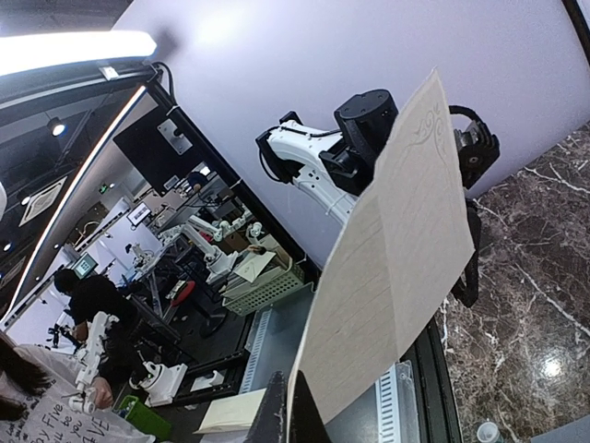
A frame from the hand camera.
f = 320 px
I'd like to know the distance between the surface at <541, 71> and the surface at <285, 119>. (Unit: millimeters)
Straight line: 658 mm.
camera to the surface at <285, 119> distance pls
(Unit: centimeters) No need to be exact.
Its depth is about 57 cm.
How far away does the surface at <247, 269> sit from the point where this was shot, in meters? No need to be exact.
It's 0.98 m away.
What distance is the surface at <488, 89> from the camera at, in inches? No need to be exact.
Approximately 23 in.
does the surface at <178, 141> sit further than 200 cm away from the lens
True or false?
False
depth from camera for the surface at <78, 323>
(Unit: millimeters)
I'd say 2096 mm.
